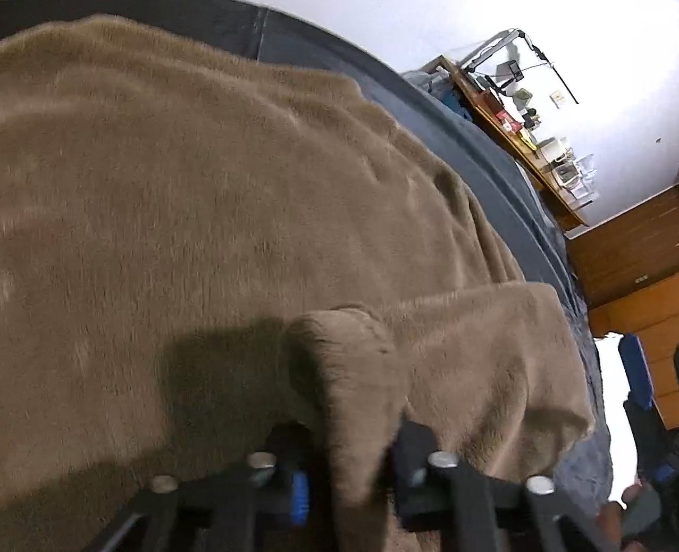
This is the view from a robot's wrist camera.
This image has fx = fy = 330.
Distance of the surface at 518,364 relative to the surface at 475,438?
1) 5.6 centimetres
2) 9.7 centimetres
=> 1
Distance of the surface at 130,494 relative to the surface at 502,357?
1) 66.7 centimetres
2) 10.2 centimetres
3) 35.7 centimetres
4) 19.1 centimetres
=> 4
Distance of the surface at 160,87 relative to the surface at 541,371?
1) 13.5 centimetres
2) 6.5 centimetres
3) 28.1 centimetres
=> 3
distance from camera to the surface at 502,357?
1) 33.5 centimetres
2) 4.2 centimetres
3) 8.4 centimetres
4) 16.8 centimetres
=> 4
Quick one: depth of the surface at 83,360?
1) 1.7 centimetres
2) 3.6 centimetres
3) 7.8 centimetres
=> 3
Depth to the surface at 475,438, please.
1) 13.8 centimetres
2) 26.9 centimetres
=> 1
